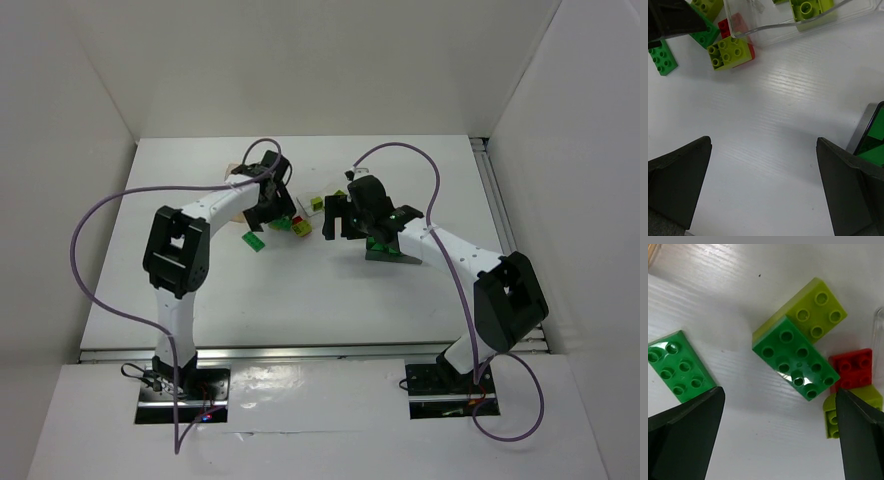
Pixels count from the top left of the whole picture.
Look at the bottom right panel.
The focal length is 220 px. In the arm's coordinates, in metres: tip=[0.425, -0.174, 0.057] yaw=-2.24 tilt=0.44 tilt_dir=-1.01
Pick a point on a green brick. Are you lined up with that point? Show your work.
Green brick: pixel (796, 363)
Going straight down, the gripper lands at: (769, 365)
Gap right in the image ≈ 0.017 m
Gap up in the image ≈ 0.016 m
Image right, in the arm's axes = (cos(yaw), sin(yaw)) = (cos(-2.24), sin(-2.24)) = (-0.620, -0.784)
Image up, in the arm's axes = (-sin(yaw), cos(yaw)) = (0.784, -0.620)
Move = gap right × image right + gap up × image up = 0.017 × (-0.620, -0.784) + 0.016 × (0.784, -0.620) = (0.002, -0.023) m
Target = tip + move = (0.425, -0.174) + (0.002, -0.023) = (0.427, -0.197) m
Length of the move = √(0.002² + (-0.023)²) = 0.023 m
Lined up (within 0.02 m)? 0.023 ≥ 0.02, so no
